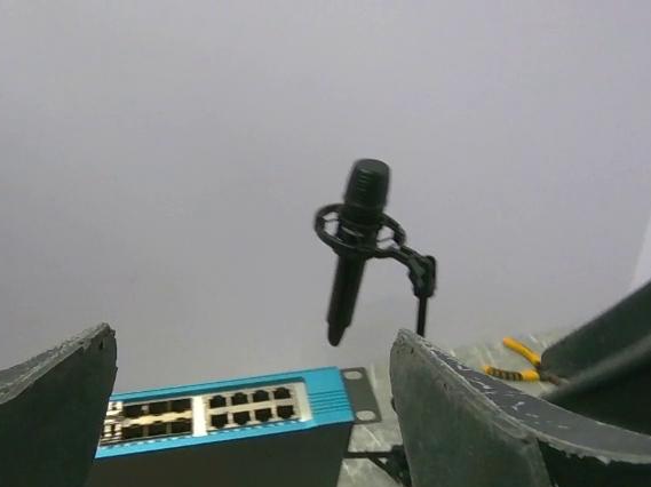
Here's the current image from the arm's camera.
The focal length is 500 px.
The approach depth from the fingertips to the microphone near column 366, row 191 is about 28.2 centimeters.
From the hand's current position, the microphone near column 366, row 191 is to the right.
